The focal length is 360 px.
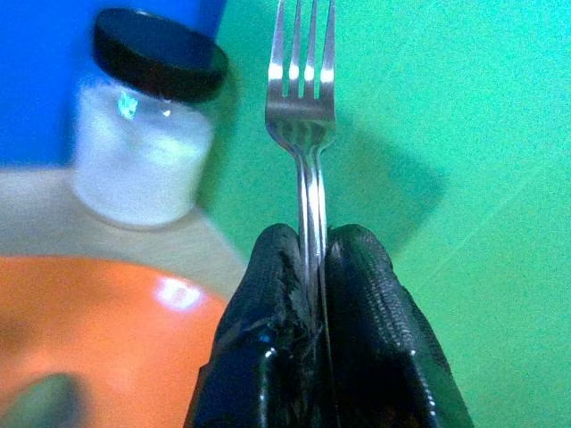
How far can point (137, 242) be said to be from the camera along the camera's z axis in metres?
0.300

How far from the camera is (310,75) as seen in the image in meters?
0.130

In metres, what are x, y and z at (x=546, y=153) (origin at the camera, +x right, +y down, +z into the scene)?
(0.116, -0.026, 0.163)

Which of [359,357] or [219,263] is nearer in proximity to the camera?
[359,357]

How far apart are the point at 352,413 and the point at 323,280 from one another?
1.12 inches

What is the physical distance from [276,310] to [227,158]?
26.0 centimetres

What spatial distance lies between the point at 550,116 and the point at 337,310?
0.150 meters

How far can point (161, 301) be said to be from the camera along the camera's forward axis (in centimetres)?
21.6

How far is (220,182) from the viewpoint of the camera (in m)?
0.322

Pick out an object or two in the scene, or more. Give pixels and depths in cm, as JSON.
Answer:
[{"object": "white jar", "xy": [143, 152], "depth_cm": 26.7}]

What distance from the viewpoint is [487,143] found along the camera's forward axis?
178 mm

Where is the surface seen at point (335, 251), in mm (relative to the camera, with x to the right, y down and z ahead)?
(11, 9, 82)

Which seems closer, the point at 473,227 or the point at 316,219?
the point at 316,219

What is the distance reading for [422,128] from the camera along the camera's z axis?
7.78 inches

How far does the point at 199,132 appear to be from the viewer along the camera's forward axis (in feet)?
0.967

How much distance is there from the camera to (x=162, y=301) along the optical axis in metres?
0.216

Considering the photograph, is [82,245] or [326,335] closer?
[326,335]

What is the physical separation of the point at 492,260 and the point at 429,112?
0.280ft
